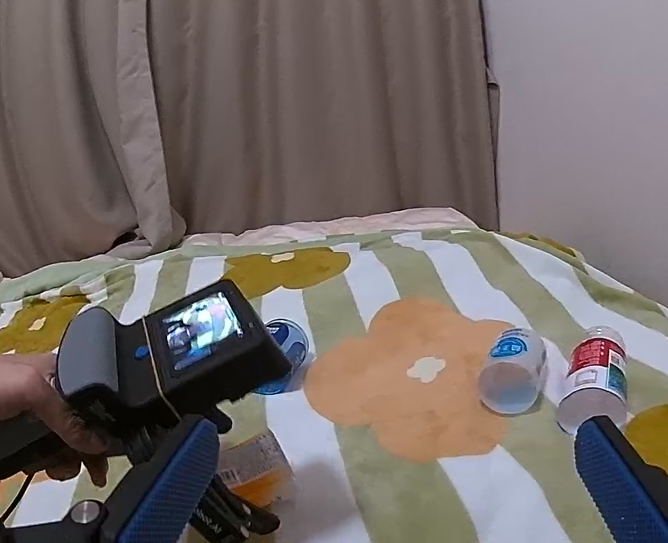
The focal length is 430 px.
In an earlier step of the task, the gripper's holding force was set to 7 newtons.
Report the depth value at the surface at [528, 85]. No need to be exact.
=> 1028 millimetres
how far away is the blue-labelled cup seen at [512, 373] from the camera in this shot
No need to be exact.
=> 368 millimetres
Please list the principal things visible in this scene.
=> Curtain, wall, blanket, plastic containers, hand, device with screen, gripper jaws
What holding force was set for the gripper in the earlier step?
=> The holding force was set to 7 newtons.
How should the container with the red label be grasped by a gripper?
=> Gently, around its sides.
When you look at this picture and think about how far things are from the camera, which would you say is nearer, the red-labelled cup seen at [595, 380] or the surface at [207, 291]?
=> the surface at [207, 291]
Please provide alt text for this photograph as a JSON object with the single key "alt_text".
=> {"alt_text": "Plastic containers lie on a striped, floral blanket in front of a curtain, while a hand holds a dark device with a small lit screen."}
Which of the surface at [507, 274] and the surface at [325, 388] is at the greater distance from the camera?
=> the surface at [507, 274]
